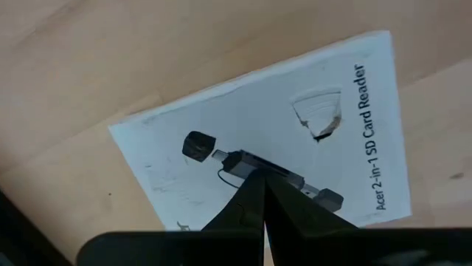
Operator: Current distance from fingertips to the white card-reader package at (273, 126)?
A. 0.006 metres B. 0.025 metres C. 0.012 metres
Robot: B.
